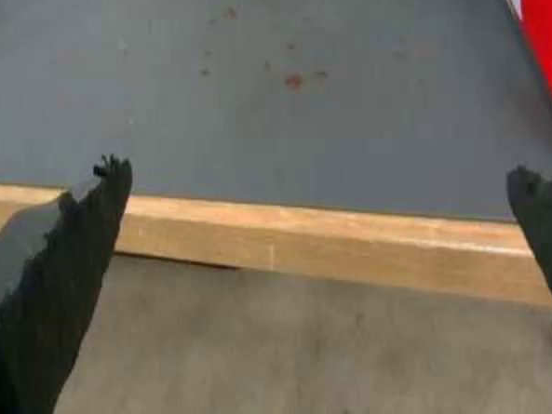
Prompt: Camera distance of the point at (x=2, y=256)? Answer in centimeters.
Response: Estimated at 8.7 cm.

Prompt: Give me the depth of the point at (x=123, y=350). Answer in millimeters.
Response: Somewhere near 1090 mm.

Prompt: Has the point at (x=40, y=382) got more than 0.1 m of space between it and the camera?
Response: No.

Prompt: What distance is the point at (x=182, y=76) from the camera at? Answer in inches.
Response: Approximately 13.3 in.

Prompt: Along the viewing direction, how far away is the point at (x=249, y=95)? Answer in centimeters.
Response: Its depth is about 31.6 cm.

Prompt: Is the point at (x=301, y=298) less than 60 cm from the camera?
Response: No.

